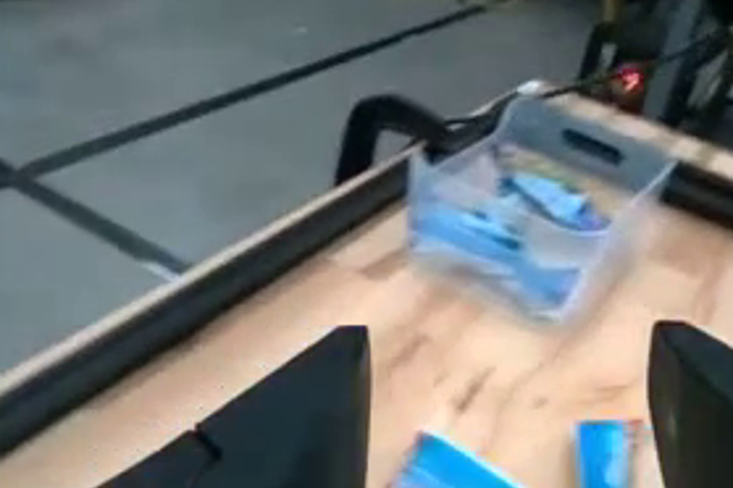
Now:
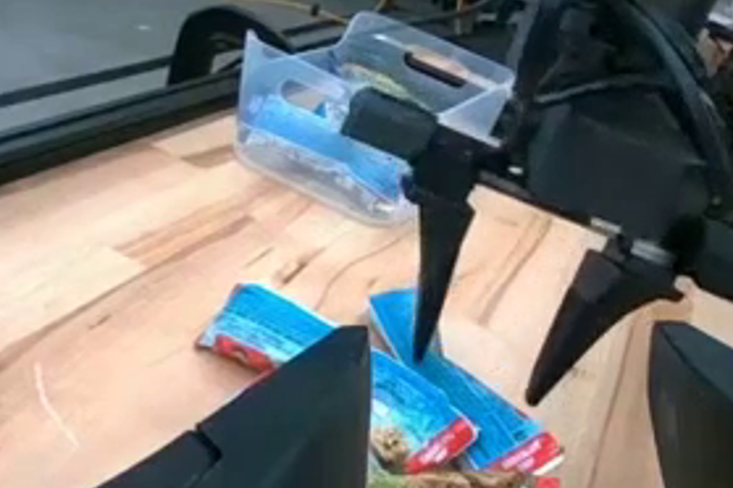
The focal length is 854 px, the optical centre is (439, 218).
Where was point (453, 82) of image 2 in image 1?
[611, 157]
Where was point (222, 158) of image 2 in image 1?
[393, 266]
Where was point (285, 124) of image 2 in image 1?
[451, 231]
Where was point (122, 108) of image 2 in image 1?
[303, 227]
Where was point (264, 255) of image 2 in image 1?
[439, 381]
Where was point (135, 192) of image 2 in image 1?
[320, 318]
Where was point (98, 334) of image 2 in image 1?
out of view
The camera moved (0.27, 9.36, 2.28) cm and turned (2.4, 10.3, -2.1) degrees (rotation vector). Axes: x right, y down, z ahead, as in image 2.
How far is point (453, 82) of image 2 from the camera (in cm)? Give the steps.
Match in image 1: (611, 157)
Lens distortion: small
Corrected for the turn = (611, 157) rotated by (-2.4, -10.3, 2.1) degrees = (456, 197)
Shift in y = 197 - 82 = 115 px
Pixels from centre = 197 - 218 = -21 px
Depth = (focal length × move down - pixels from centre × move ahead) / shift = (854 × 9.36 - (-21) × 2.28) / 115 = (7993.44 - (-47.88)) / 115 = 8041.32 / 115 = 69.9 cm
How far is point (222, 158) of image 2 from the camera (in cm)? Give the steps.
Match in image 1: (393, 266)
Lens distortion: small
Corrected for the turn = (393, 266) rotated by (-2.4, -10.3, 2.1) degrees = (233, 299)
Shift in y = 299 - 158 = 141 px
Pixels from centre = 299 - 218 = 81 px
Depth = (focal length × move down - pixels from centre × move ahead) / shift = (854 × 9.36 - 81 × 2.28) / 141 = (7993.44 - 184.68) / 141 = 7808.76 / 141 = 55.4 cm
